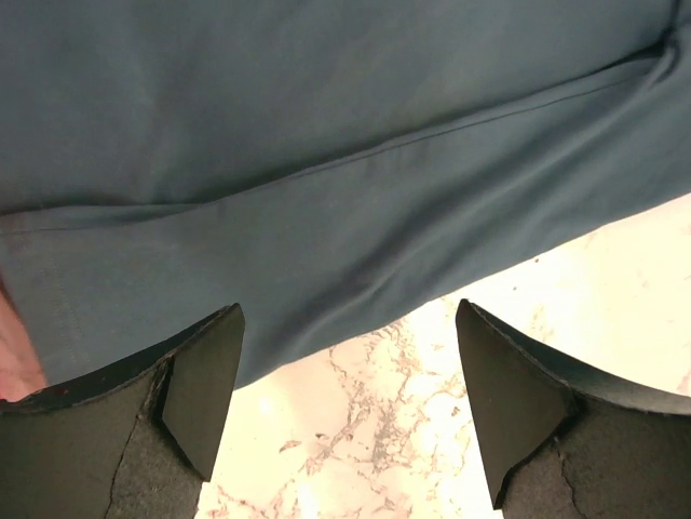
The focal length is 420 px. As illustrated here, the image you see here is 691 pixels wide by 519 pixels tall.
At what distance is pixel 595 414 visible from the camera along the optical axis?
0.064 m

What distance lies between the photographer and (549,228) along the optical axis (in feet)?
0.868

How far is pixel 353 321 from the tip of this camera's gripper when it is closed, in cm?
10.3

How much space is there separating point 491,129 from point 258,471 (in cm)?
25.0

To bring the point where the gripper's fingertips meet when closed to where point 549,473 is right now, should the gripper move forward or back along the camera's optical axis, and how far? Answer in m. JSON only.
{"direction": "back", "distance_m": 0.069}

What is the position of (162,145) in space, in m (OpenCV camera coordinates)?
(-0.092, -0.056, 0.204)

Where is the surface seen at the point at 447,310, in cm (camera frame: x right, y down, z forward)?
(6.0, 3.1, 26.4)

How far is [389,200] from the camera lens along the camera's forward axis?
23.7 centimetres

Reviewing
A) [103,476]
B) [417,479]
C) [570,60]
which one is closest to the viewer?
[103,476]

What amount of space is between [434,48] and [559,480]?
8.27 inches

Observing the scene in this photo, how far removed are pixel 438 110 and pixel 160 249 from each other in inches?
6.49

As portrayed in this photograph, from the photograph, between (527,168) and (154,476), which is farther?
(527,168)

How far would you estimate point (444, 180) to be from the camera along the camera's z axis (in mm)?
241

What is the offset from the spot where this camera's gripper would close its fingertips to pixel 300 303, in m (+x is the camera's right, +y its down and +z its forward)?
(-0.027, 0.005, 0.091)

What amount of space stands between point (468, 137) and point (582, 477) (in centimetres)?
20.1

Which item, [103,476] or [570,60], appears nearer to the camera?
[103,476]

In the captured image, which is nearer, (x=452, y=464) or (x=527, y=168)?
(x=527, y=168)

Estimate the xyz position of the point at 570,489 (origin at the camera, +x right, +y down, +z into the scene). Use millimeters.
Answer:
(38, 40, 73)

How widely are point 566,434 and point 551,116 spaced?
0.728 ft

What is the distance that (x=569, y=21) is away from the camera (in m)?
0.233

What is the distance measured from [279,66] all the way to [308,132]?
0.034m

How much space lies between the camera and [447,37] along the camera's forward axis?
0.221 m

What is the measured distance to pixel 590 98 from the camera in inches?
9.79

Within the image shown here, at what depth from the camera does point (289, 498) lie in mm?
273

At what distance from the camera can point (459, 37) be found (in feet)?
0.730

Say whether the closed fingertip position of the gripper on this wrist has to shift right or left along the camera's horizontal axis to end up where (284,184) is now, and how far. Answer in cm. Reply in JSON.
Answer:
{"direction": "left", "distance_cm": 3.3}

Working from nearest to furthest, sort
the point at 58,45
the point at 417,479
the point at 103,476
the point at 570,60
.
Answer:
the point at 103,476
the point at 58,45
the point at 570,60
the point at 417,479
